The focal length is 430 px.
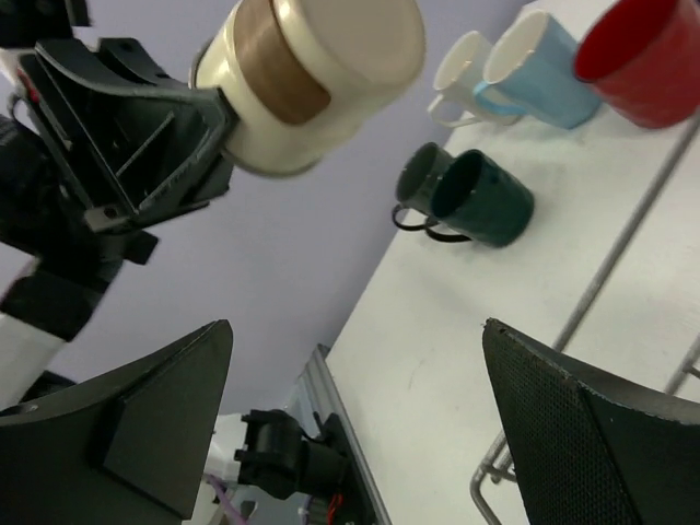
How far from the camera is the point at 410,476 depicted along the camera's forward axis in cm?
47.2

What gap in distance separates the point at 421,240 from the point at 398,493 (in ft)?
1.183

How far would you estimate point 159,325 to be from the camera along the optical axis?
0.751 m

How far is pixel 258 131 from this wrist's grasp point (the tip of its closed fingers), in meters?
0.086

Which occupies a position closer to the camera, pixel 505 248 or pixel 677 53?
pixel 677 53

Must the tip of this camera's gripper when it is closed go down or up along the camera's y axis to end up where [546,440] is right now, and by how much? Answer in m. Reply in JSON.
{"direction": "down", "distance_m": 0.020}

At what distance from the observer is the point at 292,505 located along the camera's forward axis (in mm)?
666

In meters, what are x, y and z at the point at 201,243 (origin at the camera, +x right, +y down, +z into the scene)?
(-0.266, -0.044, 0.727)

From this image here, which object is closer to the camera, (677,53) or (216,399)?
(216,399)

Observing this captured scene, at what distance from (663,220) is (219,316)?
2.198ft

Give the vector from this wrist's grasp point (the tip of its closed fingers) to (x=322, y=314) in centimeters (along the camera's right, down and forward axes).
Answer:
(-6.9, 6.9, 67.6)

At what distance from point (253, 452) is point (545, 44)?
0.533m

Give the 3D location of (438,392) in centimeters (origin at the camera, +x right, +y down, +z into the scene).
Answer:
(9.1, 14.1, 49.1)

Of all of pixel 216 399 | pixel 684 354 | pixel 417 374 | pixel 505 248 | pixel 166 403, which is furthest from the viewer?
pixel 417 374

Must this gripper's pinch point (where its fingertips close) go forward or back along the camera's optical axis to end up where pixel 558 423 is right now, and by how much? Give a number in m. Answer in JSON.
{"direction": "back", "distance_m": 0.060}

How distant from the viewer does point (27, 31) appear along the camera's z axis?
22.6 cm

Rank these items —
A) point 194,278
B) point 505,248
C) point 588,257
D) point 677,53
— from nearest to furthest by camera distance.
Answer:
point 677,53 → point 588,257 → point 505,248 → point 194,278

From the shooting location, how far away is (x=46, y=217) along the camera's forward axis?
275mm

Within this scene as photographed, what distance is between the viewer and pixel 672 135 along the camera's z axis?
367 mm

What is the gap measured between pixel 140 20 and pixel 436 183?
1.590ft

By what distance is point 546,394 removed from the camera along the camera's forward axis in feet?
0.313

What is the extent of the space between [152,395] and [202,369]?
0.029 meters

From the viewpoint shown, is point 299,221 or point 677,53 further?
point 299,221

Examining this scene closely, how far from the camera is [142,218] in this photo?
217mm

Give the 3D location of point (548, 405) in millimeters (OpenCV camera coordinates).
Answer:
(42, 30, 94)

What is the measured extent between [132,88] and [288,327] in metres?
0.652

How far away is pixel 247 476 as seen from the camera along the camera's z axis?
49.9cm
